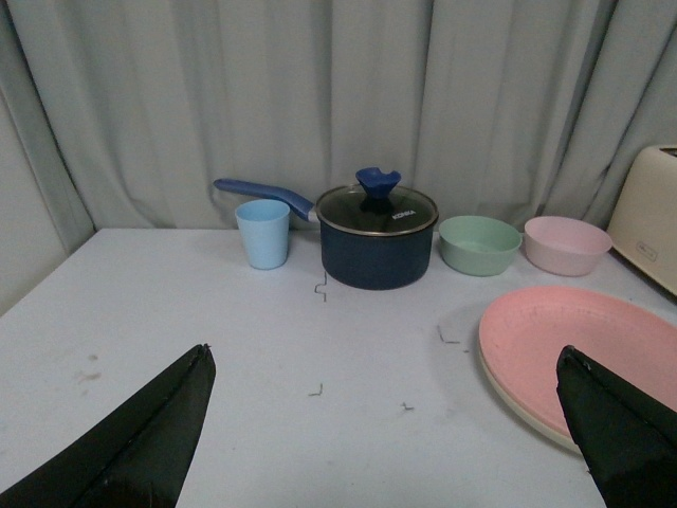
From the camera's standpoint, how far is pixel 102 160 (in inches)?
24.86

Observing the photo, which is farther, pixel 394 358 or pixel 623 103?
pixel 623 103

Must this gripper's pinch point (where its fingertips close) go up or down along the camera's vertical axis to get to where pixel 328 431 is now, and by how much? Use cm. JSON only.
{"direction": "down", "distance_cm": 13.4}

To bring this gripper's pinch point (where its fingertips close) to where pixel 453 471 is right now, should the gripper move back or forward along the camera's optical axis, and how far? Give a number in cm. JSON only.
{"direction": "forward", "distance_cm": 24.6}

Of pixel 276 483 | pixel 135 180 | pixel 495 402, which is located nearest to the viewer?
pixel 276 483

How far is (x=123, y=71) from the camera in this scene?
22.17 inches

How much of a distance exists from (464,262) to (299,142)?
0.29m

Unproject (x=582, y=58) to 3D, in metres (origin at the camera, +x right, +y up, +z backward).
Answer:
(0.315, 0.260, -0.540)

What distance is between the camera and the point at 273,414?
39.8 cm

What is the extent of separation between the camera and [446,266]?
63.1 cm

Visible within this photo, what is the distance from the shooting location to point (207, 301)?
0.56 metres

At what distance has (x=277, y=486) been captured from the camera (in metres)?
0.34

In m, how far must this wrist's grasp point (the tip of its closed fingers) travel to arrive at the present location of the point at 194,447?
0.05

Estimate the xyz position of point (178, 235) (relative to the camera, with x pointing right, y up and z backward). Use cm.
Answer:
(-27.1, 4.2, -71.3)

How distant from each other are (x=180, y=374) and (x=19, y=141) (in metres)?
0.64

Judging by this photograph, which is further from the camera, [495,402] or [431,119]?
[431,119]

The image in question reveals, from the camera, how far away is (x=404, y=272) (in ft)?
1.85

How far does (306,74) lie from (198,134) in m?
0.18

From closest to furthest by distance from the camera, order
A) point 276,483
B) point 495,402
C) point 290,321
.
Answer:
point 276,483 < point 495,402 < point 290,321

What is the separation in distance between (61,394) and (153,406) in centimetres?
43.6

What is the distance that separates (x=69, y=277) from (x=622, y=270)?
0.81 m

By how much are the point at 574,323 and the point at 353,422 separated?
0.961 ft

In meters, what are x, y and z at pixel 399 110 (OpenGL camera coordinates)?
(0.085, 0.208, -0.587)

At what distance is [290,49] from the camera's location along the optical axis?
0.54 m

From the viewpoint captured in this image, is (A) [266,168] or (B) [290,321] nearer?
(B) [290,321]

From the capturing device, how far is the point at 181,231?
0.72m

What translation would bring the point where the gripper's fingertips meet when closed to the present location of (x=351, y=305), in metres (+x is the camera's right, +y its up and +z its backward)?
(0.008, -0.037, -0.445)
